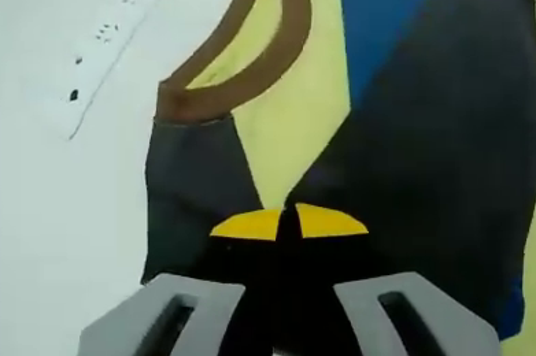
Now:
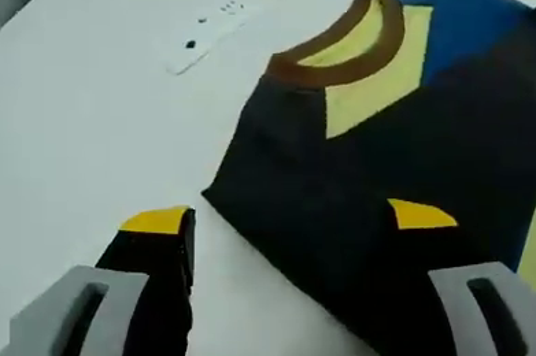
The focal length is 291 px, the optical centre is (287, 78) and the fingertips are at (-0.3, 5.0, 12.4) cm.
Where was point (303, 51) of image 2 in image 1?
[192, 69]
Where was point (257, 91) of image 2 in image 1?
[154, 138]
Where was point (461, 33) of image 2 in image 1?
out of view
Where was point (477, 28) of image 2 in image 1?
out of view
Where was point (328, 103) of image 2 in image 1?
[239, 131]
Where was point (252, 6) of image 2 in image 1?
[129, 23]
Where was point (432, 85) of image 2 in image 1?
[362, 63]
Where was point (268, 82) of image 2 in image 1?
[163, 124]
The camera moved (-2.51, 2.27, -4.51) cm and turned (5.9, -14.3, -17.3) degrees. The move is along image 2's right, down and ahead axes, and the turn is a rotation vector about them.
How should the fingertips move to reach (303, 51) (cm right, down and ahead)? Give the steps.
In image 1: (192, 69)
Lens distortion: too large to triangulate
Depth ≈ 23.2 cm
Right of the camera = (x - centre x) · depth / focal length = (303 - 287) · 23.2 / 291 = 1.3 cm
Down from the camera = (y - centre y) · depth / focal length = (51 - 78) · 23.2 / 291 = -2.2 cm
Offset = (right, down, depth) - fingertips = (1.3, -2.2, 23.2) - (-0.3, 5.0, 12.4) = (1.6, -7.2, 10.8) cm
Would closing now pinch that exact spot? no
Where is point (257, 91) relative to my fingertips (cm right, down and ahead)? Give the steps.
In image 1: (154, 138)
Lens distortion: large, but it has little effect on this depth
Corrected for the turn = (154, 138) rotated by (-5.9, 14.3, 17.3) degrees = (217, 134)
Parallax in y = 134 - 91 = 43 px
Pixels from centre = 134 - 78 = 56 px
Depth = (focal length · move down - pixels from centre · move ahead) / parallax = (291 · 2.27 - 56 · (-4.51)) / 43 = (660.57 - (-252.56)) / 43 = 913.13 / 43 = 21.2 cm
Right of the camera = (x - centre x) · depth / focal length = (257 - 287) · 21.2 / 291 = -2.2 cm
Down from the camera = (y - centre y) · depth / focal length = (91 - 78) · 21.2 / 291 = 0.9 cm
Offset = (right, down, depth) - fingertips = (-2.2, 0.9, 21.2) - (-0.3, 5.0, 12.4) = (-1.9, -4.1, 8.8) cm
Would closing now pinch that exact spot? no
